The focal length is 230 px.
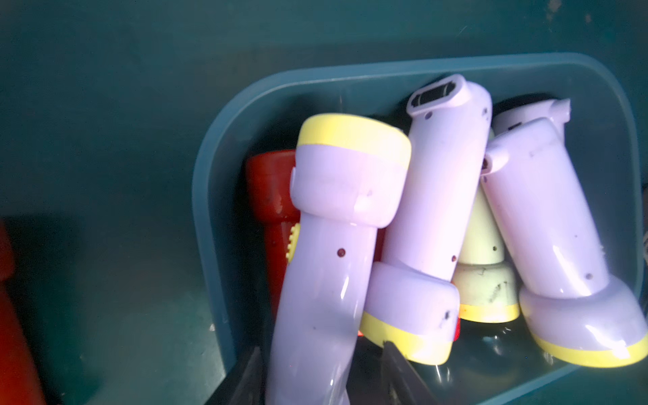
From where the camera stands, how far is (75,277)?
13.3 cm

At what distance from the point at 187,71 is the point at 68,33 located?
0.062 meters

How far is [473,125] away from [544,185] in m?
0.058

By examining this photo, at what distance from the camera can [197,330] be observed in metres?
0.148

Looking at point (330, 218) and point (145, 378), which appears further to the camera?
point (145, 378)

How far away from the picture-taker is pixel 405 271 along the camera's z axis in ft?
0.334

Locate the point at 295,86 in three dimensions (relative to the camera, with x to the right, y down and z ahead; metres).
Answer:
(-0.011, -0.048, 0.094)

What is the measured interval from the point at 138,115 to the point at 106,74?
2.6cm

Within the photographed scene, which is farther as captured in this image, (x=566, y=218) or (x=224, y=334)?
(x=566, y=218)

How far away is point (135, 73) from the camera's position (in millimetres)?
135

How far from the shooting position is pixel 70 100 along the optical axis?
0.424ft

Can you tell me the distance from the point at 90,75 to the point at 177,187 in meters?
0.074

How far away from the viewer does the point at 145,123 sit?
13.8 cm

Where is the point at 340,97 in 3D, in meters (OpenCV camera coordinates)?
(0.009, -0.051, 0.109)

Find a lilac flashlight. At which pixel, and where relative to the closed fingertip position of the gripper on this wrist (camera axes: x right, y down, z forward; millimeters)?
[326, 245], offset (2, -38, -9)

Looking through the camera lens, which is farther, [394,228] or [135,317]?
[135,317]

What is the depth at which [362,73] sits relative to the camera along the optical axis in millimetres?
100

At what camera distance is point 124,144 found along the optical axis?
13.6 cm
